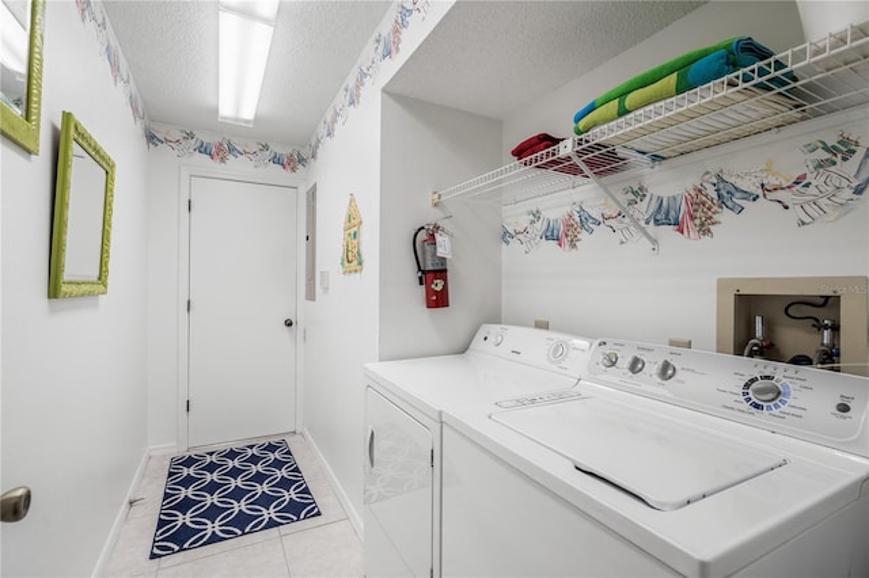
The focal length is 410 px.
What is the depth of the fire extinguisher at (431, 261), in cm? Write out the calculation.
Edge pixels: (427, 224), (433, 309)
Real span: about 37.8 cm
Span in pixels = sqrt((433 - 427)^2 + (309 - 224)^2) = 85 px
Depth = focal length * real span / span in pixels = 410 * 37.8 / 85 = 182.3 cm
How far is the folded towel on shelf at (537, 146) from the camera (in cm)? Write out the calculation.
Edge pixels: (514, 158), (564, 138)
Real span: about 18.4 cm
Span in pixels = sqrt((564 - 514)^2 + (158 - 138)^2) = 54 px
Depth = focal length * real span / span in pixels = 410 * 18.4 / 54 = 139.7 cm
